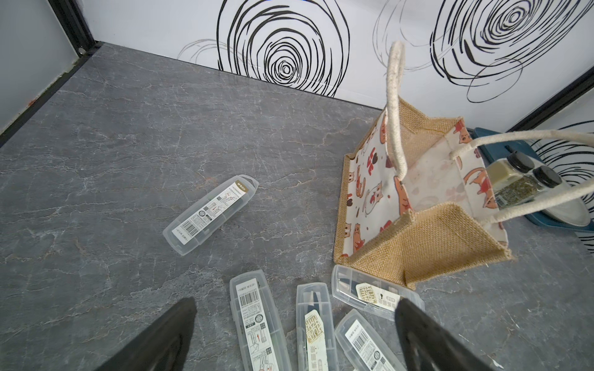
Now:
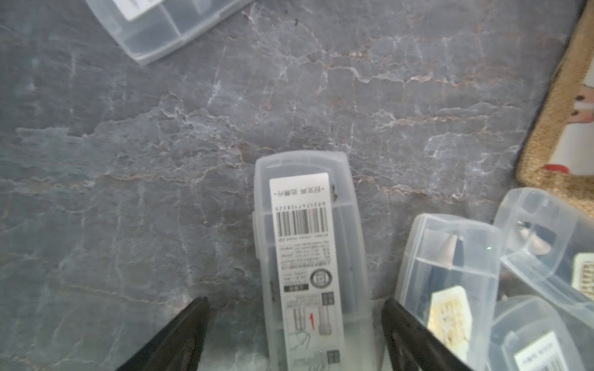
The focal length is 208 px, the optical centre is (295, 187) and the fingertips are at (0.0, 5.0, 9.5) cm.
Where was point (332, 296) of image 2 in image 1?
[264, 324]
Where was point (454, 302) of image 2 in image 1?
[314, 317]
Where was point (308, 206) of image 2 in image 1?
[250, 291]
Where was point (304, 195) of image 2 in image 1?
[248, 288]
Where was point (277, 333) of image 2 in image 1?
[245, 348]
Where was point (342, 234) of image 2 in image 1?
[264, 298]
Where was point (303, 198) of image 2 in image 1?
[248, 289]
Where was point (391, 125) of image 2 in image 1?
[280, 254]
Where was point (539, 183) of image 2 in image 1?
[340, 262]
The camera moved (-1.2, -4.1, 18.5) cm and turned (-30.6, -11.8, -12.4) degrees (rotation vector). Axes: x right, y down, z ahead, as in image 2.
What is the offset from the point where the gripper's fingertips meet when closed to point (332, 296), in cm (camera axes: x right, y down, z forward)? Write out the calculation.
In image 1: (264, 324)
Lens distortion: small, but non-square pixels can throw off triangulation
Estimated depth ≈ 8.4 cm
Right of the camera ≈ 1.5 cm
Down from the camera ≈ 4.1 cm
Offset = (right, down, depth) − fingertips = (1.5, 4.1, 8.4) − (0.0, 5.0, 9.5) = (1.5, -0.9, -1.1) cm
Would closing now pinch that exact spot? maybe
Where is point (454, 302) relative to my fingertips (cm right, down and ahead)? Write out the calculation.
In image 1: (314, 317)
Lens distortion: small
Corrected for the turn = (314, 317) rotated by (30.6, 11.8, 12.4) degrees = (339, 199)
Disparity in x = 339 − 454 = -115 px
Pixels from centre = 339 − 295 = 44 px
Depth = (focal length × move right − pixels from centre × move ahead) / disparity = (208 × (-1.2) − 44 × 18.5) / (-115) = (-249.6 − 814) / (-115) = -1063.6 / (-115) = 9.2 cm
Right of the camera ≈ 7.1 cm
Down from the camera ≈ 4.8 cm
Offset = (right, down, depth) − fingertips = (7.1, 4.8, 9.2) − (0.0, 5.0, 9.5) = (7.1, -0.2, -0.3) cm
Would closing now pinch that exact spot? no
